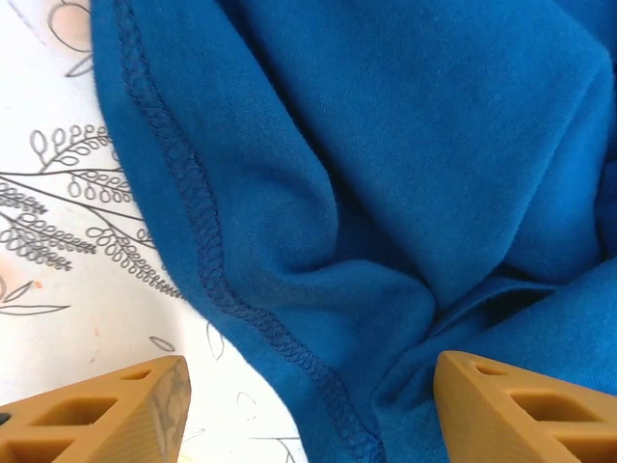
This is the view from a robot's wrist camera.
How far does the blue cloth at (373, 183) sit to either side of the jaws, in centimeters? Count right as positive. 1.4
Is the blue cloth at (373, 183) beyond where the jaws end up after a 4.2 cm advance along their pointing direction? no
Where does the blue cloth at (373, 183) lie vertically with respect to the gripper's line of approach, according to the wrist camera, in centimeters? Use signs: + is down. -4.3
